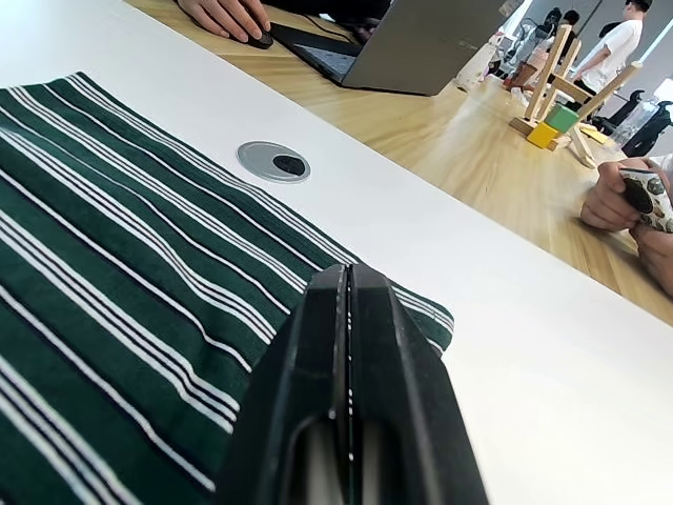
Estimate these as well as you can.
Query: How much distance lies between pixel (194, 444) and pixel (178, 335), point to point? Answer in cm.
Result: 4.3 cm
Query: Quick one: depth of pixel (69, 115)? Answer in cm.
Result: 21.1 cm
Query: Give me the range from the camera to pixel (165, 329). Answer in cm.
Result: 13.5 cm
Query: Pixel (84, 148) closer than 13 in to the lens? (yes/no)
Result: yes
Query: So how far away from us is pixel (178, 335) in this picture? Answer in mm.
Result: 135 mm
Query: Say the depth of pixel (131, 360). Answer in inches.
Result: 4.9 in
